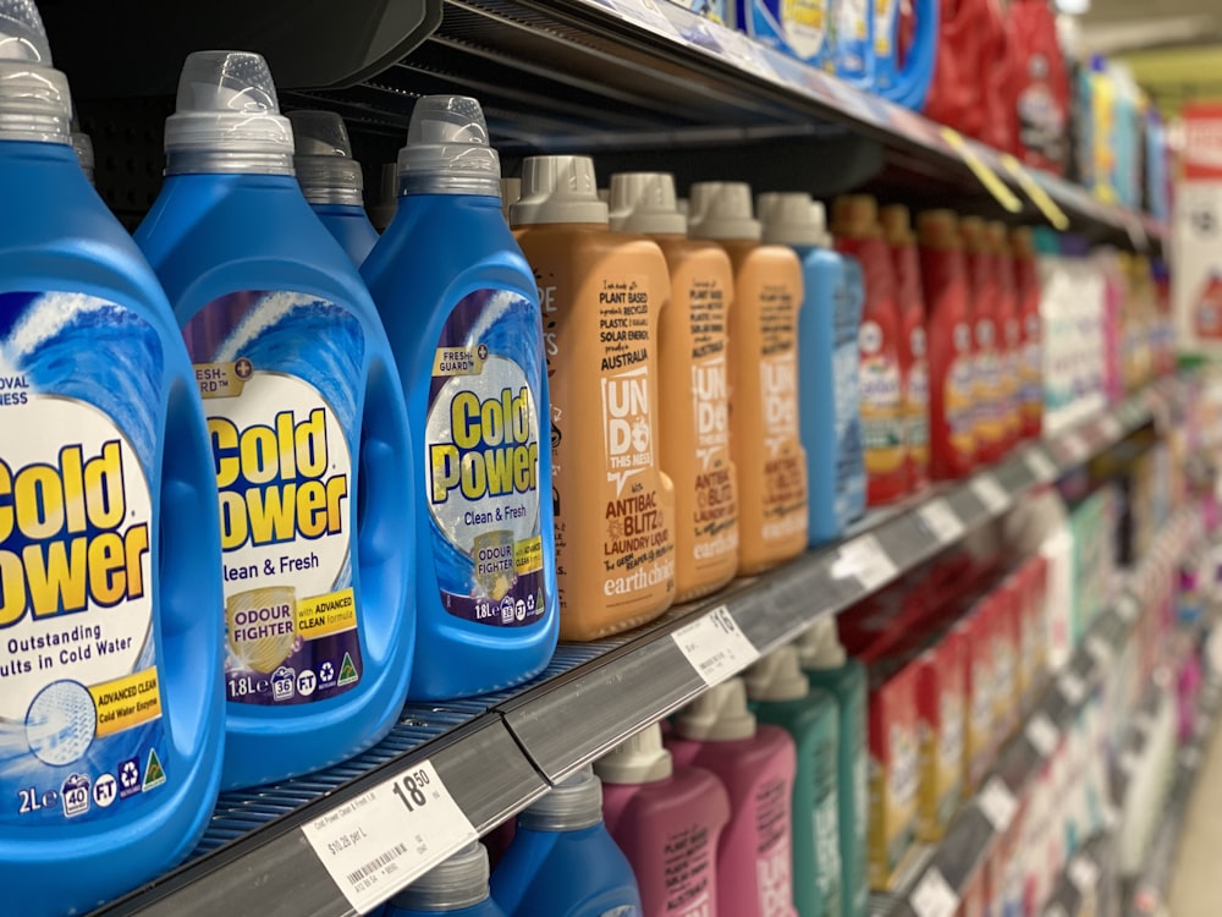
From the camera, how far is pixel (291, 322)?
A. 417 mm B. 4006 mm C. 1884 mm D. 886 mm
D
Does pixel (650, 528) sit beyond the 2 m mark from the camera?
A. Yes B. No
B
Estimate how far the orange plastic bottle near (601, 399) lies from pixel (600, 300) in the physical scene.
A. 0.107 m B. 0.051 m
B
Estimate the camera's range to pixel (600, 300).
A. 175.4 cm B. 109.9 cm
B
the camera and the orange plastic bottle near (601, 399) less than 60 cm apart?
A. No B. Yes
A
